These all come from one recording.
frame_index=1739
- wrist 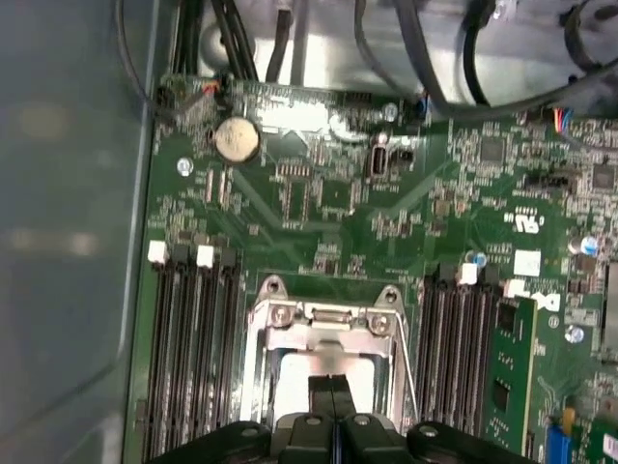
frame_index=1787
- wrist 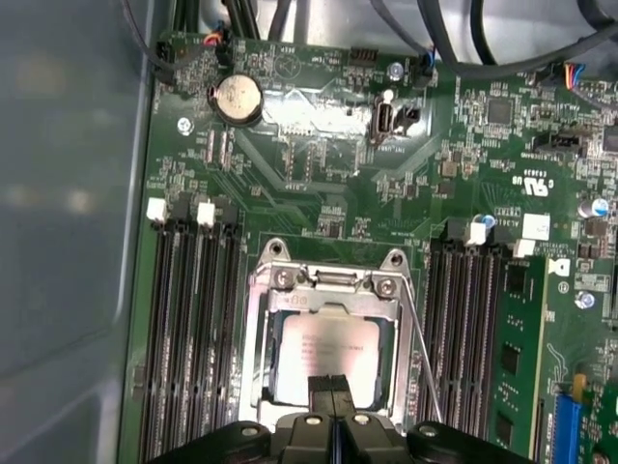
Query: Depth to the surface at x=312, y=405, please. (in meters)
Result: about 0.128 m
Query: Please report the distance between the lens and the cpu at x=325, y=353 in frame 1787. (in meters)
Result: about 0.168 m
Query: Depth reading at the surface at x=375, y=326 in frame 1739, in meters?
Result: about 0.176 m
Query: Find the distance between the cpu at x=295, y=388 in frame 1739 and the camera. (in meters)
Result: about 0.168 m
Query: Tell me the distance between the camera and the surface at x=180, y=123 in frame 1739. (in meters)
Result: about 0.181 m
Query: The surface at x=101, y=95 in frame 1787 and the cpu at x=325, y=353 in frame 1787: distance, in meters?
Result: about 0.134 m
